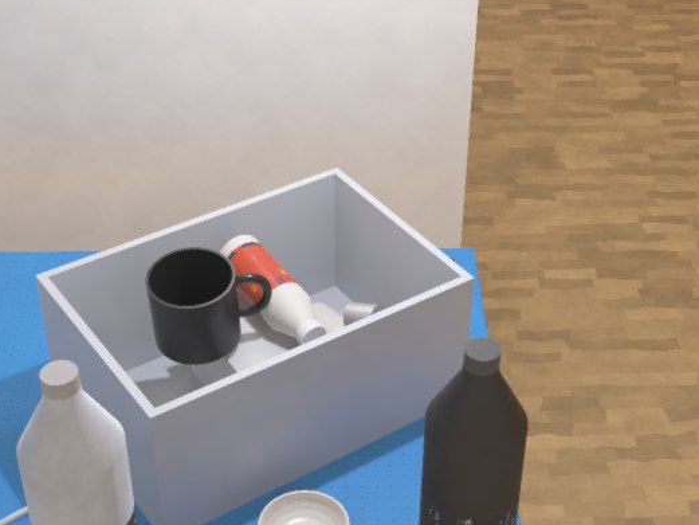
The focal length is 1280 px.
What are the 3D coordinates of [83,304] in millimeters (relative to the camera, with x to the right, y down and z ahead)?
(-287, 45, 1395)

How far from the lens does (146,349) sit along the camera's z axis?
1.483m

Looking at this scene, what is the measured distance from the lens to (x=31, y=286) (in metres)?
1.612

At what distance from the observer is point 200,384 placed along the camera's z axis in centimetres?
146.3

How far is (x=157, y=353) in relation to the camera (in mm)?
1496

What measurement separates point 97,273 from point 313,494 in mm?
334

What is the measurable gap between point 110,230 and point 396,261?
60.2 cm

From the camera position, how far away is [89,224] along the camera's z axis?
6.220 feet

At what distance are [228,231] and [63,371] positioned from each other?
46.9 centimetres

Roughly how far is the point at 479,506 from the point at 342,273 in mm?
543

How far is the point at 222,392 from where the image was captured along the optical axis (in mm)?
1217

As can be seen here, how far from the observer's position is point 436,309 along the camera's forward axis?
1.342 meters

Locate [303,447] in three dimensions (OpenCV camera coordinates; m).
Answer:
(-0.047, 0.192, 1.331)

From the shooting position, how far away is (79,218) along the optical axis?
1888 millimetres

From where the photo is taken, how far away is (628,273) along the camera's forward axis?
2.762 metres

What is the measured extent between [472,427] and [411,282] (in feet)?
1.359

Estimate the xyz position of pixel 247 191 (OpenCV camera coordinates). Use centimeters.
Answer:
(-14.8, -10.3, 186.7)
